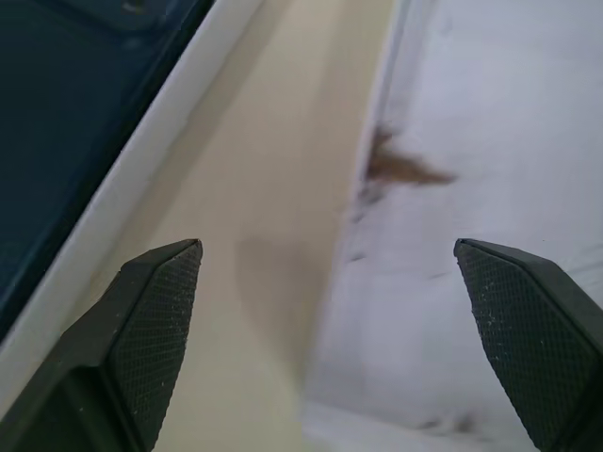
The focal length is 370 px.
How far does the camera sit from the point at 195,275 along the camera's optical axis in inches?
3.89

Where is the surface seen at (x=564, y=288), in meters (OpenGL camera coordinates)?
(0.050, -0.012, -0.068)

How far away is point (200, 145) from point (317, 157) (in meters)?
0.041

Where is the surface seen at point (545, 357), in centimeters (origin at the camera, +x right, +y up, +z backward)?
(4.5, -2.4, -6.7)

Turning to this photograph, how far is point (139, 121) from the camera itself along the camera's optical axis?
0.354 ft

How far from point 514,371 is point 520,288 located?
0.018 metres

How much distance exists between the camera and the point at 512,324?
77mm

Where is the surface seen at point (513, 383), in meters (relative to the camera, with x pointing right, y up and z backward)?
(0.045, -0.033, -0.076)

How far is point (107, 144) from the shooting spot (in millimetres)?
104

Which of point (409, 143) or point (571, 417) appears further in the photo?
point (409, 143)

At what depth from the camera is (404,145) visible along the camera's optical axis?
0.133m

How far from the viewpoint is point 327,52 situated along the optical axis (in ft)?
0.487

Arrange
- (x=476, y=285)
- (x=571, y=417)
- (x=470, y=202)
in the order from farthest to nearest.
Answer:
(x=470, y=202)
(x=476, y=285)
(x=571, y=417)

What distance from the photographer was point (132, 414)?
0.061 m

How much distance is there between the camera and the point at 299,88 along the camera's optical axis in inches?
5.64

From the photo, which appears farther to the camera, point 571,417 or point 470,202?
point 470,202

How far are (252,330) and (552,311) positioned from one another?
0.081 m

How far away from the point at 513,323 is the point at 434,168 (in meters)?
0.068

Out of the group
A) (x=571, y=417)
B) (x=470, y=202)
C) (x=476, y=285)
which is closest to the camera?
(x=571, y=417)

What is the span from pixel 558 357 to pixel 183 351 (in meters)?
0.075

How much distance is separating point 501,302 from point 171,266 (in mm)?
72

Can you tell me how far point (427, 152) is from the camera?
13.3 centimetres
